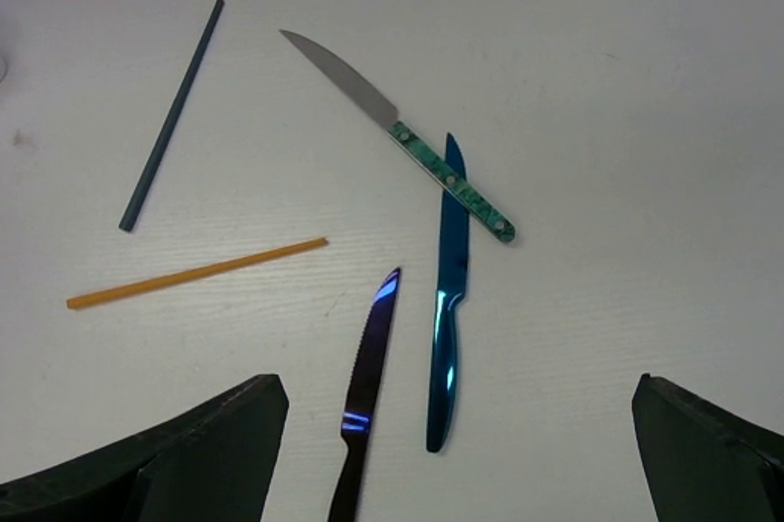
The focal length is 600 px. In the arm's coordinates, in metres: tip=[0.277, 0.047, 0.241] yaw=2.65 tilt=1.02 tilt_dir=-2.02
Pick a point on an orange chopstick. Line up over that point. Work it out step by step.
Orange chopstick: pixel (86, 300)
Where the gripper would land: (485, 397)
Gap right in the image ≈ -0.276 m
Gap up in the image ≈ 0.067 m
Image right, in the arm's axes = (cos(yaw), sin(yaw)) = (cos(2.65), sin(2.65)) = (-0.882, 0.472)
Image up, in the arm's axes = (-sin(yaw), cos(yaw)) = (-0.472, -0.882)
Move = gap right * image right + gap up * image up = -0.276 * (-0.882, 0.472) + 0.067 * (-0.472, -0.882) = (0.212, -0.189) m
Goal = tip + move = (0.277, 0.047) + (0.212, -0.189) = (0.489, -0.142) m
Length of the move = sqrt(0.212^2 + (-0.189)^2) = 0.284 m
Already lined up (within 0.02 m)? 0.284 >= 0.02, so no
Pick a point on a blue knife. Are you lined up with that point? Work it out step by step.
Blue knife: pixel (454, 222)
Where the gripper would land: (485, 397)
Gap right in the image ≈ -0.019 m
Gap up in the image ≈ 0.116 m
Image right, in the arm's axes = (cos(yaw), sin(yaw)) = (cos(2.65), sin(2.65)) = (-0.882, 0.472)
Image up, in the arm's axes = (-sin(yaw), cos(yaw)) = (-0.472, -0.882)
Move = gap right * image right + gap up * image up = -0.019 * (-0.882, 0.472) + 0.116 * (-0.472, -0.882) = (-0.038, -0.111) m
Goal = tip + move = (0.277, 0.047) + (-0.038, -0.111) = (0.239, -0.064) m
Length of the move = sqrt((-0.038)^2 + (-0.111)^2) = 0.117 m
Lined up (within 0.02 m)? 0.117 >= 0.02, so no
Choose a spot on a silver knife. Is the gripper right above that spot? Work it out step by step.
Silver knife: pixel (335, 70)
Where the gripper would land: (485, 397)
Gap right in the image ≈ -0.104 m
Gap up in the image ≈ 0.231 m
Image right, in the arm's axes = (cos(yaw), sin(yaw)) = (cos(2.65), sin(2.65)) = (-0.882, 0.472)
Image up, in the arm's axes = (-sin(yaw), cos(yaw)) = (-0.472, -0.882)
Move = gap right * image right + gap up * image up = -0.104 * (-0.882, 0.472) + 0.231 * (-0.472, -0.882) = (-0.017, -0.253) m
Goal = tip + move = (0.277, 0.047) + (-0.017, -0.253) = (0.260, -0.206) m
Length of the move = sqrt((-0.017)^2 + (-0.253)^2) = 0.254 m
Lined up (within 0.02 m)? 0.254 >= 0.02, so no
